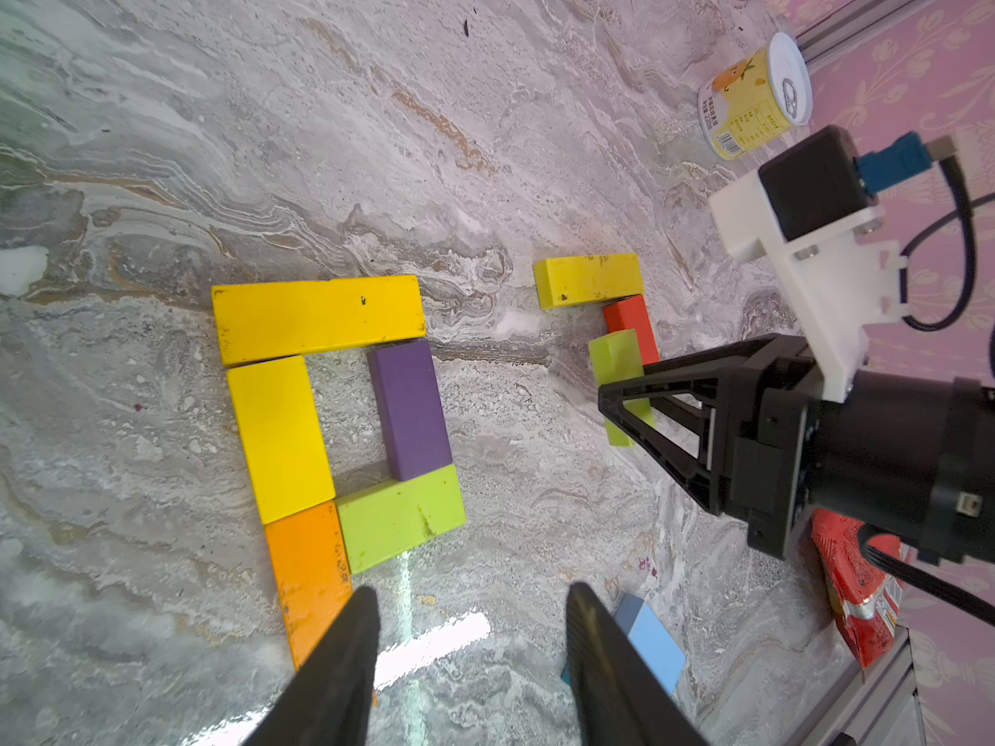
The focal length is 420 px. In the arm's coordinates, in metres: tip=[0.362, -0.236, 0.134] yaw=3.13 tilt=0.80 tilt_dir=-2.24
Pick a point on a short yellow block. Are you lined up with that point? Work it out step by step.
Short yellow block: at (278, 440)
Spot straight below the gripper: (346, 519)
Gap right in the image ≈ -0.029 m
Gap up in the image ≈ 0.033 m
Image right, in the arm's axes = (cos(yaw), sin(yaw)) = (cos(3.13), sin(3.13)) = (-1.000, 0.012)
Image up, in the arm's axes = (-sin(yaw), cos(yaw)) = (-0.012, -1.000)
Move = gap right · image right + gap up · image up = -0.029 · (-1.000, 0.012) + 0.033 · (-0.012, -1.000) = (0.029, -0.033) m
Target = tip + move = (0.362, -0.236) + (0.029, -0.033) = (0.391, -0.269) m
Distance to move = √(0.029² + (-0.033)²) = 0.044 m
Lined up (within 0.02 m)? 0.044 ≥ 0.02, so no
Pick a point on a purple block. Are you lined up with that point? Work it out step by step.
Purple block: at (408, 409)
Spot straight below the gripper: (346, 519)
Gap right in the image ≈ 0.028 m
Gap up in the image ≈ 0.045 m
Image right, in the arm's axes = (cos(yaw), sin(yaw)) = (cos(3.13), sin(3.13)) = (-1.000, 0.012)
Image up, in the arm's axes = (-sin(yaw), cos(yaw)) = (-0.012, -1.000)
Move = gap right · image right + gap up · image up = 0.028 · (-1.000, 0.012) + 0.045 · (-0.012, -1.000) = (-0.029, -0.045) m
Target = tip + move = (0.362, -0.236) + (-0.029, -0.045) = (0.333, -0.281) m
Distance to move = √((-0.029)² + (-0.045)²) = 0.054 m
Lined up (within 0.02 m)? 0.054 ≥ 0.02, so no
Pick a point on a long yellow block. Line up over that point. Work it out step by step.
Long yellow block: at (318, 317)
Spot straight below the gripper: (346, 519)
Gap right in the image ≈ -0.016 m
Gap up in the image ≈ 0.083 m
Image right, in the arm's axes = (cos(yaw), sin(yaw)) = (cos(3.13), sin(3.13)) = (-1.000, 0.012)
Image up, in the arm's axes = (-sin(yaw), cos(yaw)) = (-0.012, -1.000)
Move = gap right · image right + gap up · image up = -0.016 · (-1.000, 0.012) + 0.083 · (-0.012, -1.000) = (0.015, -0.083) m
Target = tip + move = (0.362, -0.236) + (0.015, -0.083) = (0.377, -0.319) m
Distance to move = √(0.015² + (-0.083)²) = 0.084 m
Already lined up (within 0.02 m)? 0.084 ≥ 0.02, so no
